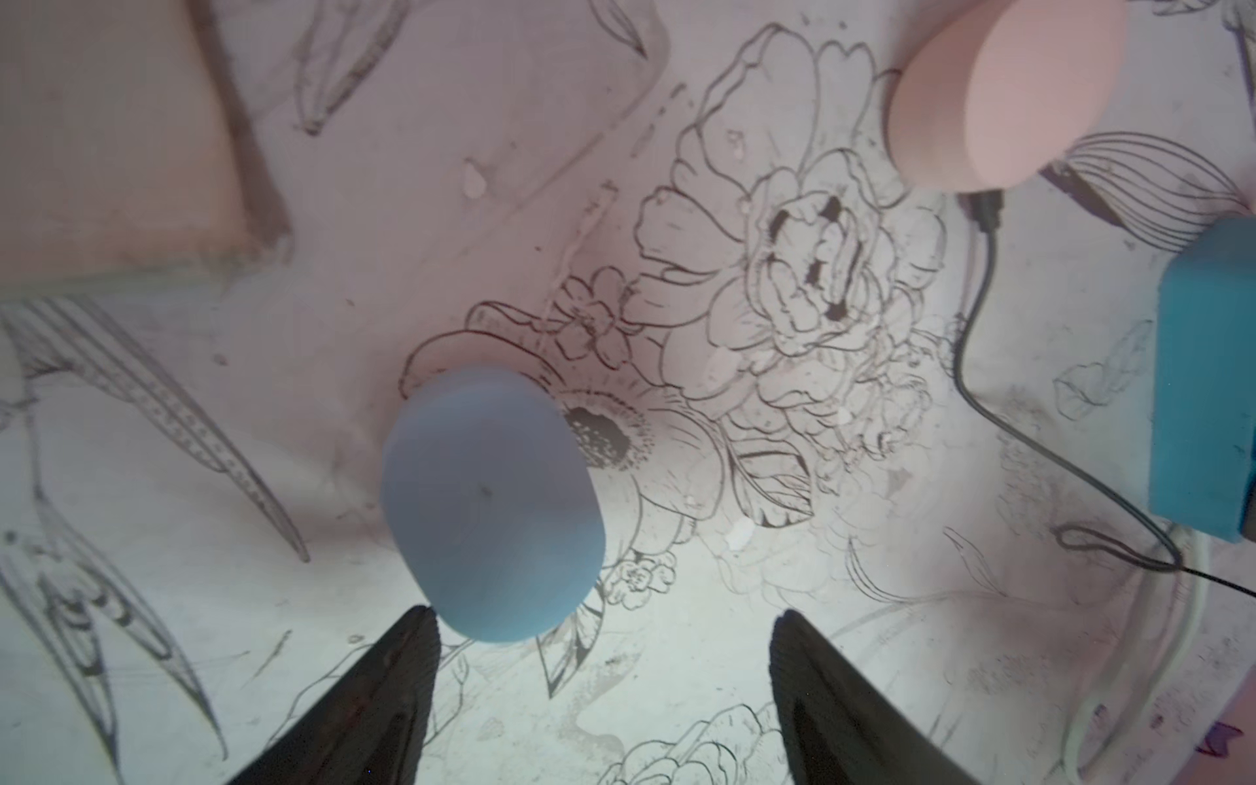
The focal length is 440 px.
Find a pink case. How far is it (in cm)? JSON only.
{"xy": [1005, 96], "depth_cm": 10.8}
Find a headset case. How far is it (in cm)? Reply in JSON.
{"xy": [488, 502], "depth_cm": 8.7}
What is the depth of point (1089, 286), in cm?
18.1
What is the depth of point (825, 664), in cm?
7.5
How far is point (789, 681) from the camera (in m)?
0.087
